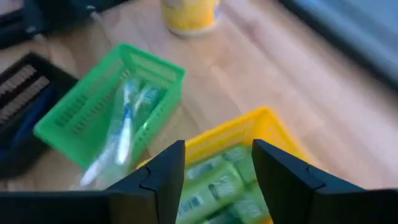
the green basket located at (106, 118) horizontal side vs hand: Left.
